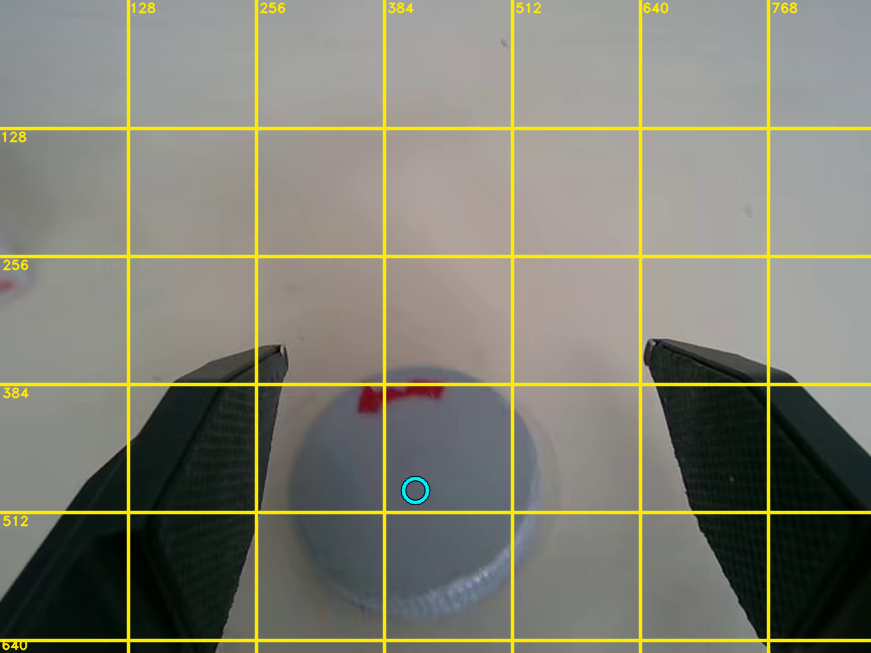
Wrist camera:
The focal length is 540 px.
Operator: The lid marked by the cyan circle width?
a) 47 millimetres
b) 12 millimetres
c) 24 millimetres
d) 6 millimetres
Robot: a) 47 millimetres
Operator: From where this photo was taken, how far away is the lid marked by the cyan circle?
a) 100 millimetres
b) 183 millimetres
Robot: a) 100 millimetres
